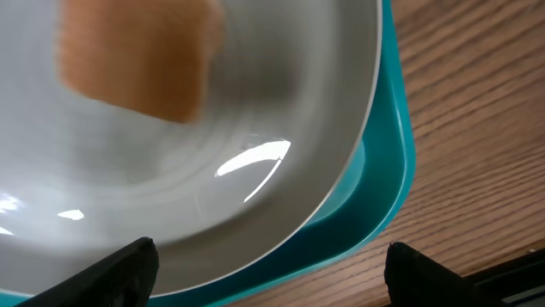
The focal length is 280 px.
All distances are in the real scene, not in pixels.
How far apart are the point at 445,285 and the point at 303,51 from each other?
0.264 ft

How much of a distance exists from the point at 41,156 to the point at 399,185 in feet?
0.47

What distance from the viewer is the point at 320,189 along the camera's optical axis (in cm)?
11.1

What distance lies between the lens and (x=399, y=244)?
3.50 inches

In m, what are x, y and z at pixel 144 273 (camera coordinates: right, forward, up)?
(-0.040, 0.086, -0.038)

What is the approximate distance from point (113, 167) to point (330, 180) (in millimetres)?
87

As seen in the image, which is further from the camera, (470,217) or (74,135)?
(470,217)

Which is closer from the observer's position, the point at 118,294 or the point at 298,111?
the point at 118,294

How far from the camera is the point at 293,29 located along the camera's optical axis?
95 mm

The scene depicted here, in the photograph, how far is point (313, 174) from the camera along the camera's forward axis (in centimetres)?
11.3

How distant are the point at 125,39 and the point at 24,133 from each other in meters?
0.05

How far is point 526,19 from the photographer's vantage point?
0.11 metres

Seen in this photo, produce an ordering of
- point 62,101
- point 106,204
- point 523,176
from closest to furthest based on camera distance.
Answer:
point 62,101 → point 106,204 → point 523,176

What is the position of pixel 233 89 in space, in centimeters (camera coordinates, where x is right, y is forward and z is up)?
(-1.5, 10.4, 2.4)

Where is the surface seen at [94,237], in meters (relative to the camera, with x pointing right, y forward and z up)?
(-0.081, 0.126, -0.038)

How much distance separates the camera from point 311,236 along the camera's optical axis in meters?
0.14

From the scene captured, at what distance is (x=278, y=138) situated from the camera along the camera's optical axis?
0.11 meters

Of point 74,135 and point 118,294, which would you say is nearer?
point 118,294

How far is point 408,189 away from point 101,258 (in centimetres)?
14.3

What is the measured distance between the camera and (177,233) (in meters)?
0.13

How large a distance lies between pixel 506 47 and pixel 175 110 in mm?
136

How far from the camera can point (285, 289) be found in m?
0.17

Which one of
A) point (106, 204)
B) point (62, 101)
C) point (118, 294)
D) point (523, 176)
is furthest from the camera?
point (523, 176)
